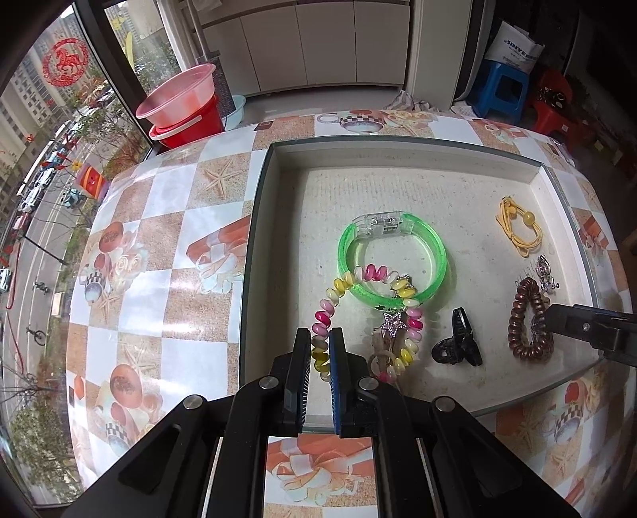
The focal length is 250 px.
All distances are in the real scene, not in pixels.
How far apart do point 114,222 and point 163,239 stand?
0.111 metres

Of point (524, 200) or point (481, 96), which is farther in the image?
point (481, 96)

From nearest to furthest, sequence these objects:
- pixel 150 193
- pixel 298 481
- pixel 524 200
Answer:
pixel 298 481 < pixel 524 200 < pixel 150 193

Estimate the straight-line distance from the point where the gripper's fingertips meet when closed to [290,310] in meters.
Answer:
0.044

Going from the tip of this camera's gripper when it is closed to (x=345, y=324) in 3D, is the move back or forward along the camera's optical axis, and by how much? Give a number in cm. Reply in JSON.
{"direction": "forward", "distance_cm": 3.1}

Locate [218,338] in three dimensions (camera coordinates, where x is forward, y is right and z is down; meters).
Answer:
(0.169, -0.077, 0.050)

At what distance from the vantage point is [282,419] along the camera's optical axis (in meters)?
0.068

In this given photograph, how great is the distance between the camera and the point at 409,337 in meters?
0.144

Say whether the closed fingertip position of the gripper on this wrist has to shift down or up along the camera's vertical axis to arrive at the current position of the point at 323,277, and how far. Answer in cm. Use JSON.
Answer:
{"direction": "up", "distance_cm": 3.1}

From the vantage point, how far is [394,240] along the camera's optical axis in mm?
180

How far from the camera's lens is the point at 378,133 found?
0.225 meters

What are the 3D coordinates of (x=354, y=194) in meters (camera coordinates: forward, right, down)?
(0.200, 0.028, -0.066)

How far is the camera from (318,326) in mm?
127

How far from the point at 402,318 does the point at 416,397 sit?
0.182 ft

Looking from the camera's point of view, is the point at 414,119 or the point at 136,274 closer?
the point at 136,274

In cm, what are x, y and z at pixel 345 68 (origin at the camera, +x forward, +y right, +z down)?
(104.5, 14.0, -116.5)

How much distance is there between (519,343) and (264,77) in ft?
5.272

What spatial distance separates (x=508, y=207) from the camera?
0.576 ft

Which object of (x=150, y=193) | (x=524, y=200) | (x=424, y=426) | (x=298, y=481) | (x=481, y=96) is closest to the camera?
(x=424, y=426)

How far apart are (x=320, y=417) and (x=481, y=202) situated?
224 millimetres

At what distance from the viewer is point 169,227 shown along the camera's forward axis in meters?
0.212

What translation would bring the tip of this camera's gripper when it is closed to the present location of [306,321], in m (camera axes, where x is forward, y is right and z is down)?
(0.034, -0.010, -0.001)

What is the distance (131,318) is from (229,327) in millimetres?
114

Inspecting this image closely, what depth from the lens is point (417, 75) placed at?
0.932m

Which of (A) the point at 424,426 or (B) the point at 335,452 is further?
(B) the point at 335,452

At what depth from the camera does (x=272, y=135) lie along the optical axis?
23.8 centimetres

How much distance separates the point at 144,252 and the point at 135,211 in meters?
0.069
